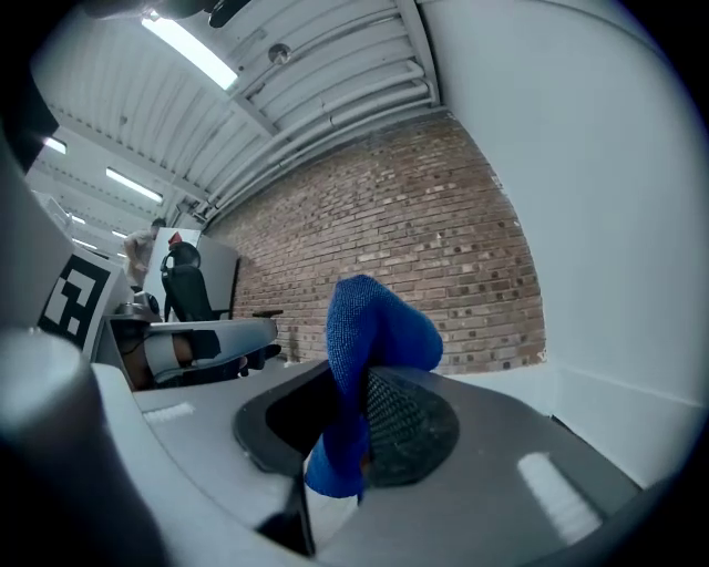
From the look of it, the point at (403, 296) is 912 mm from the camera.
From the camera, the point at (396, 216) is more distant than the point at (481, 259) by 273 mm.
From the viewpoint of this photo, the cloth at (367, 333) is 97 mm away.
Comparing the point at (407, 171) and the point at (435, 234), the more distant object is the point at (407, 171).
Seen from the camera, the point at (250, 141) lies at a depth of 1551 mm.
From where the picture was taken, the point at (322, 184) is about 1415 mm away.
Between the point at (396, 216) and the cloth at (367, 333), the distance is 1079 mm.
